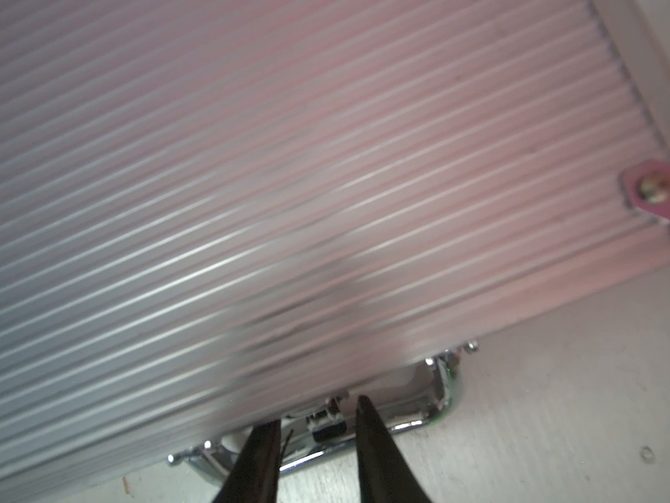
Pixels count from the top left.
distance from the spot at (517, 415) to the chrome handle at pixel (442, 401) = 3.1 centimetres
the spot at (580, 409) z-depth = 12.4 centimetres
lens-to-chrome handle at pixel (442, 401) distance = 12.4 centimetres
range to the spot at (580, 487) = 12.1 centimetres
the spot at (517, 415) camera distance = 12.4 centimetres
